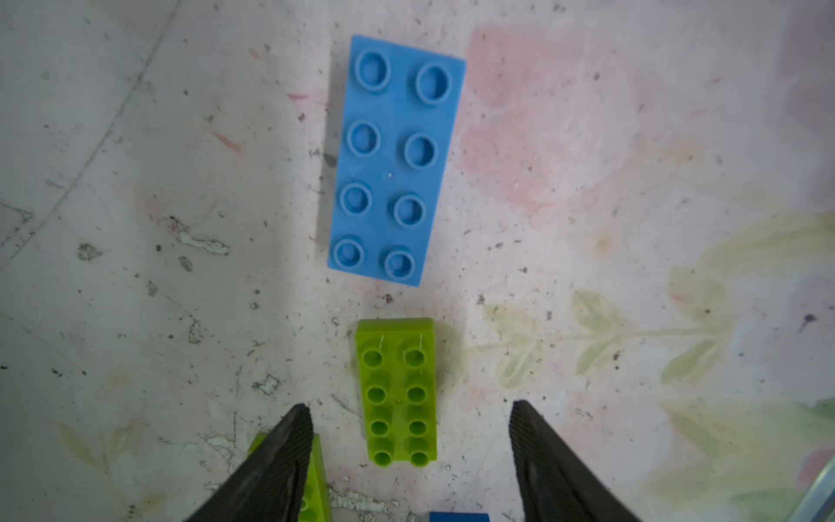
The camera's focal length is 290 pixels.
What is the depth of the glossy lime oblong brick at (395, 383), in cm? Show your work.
Physical size ≈ 6.5 cm
Edges: (394, 319), (397, 461)
Apparent size = sqrt((397 - 394)^2 + (461 - 319)^2) = 142 px
Depth = focal length * physical size / apparent size = 290 * 6.5 / 142 = 13.3 cm
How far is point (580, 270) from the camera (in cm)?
11.4
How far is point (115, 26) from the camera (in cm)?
9.5
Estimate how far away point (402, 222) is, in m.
0.087
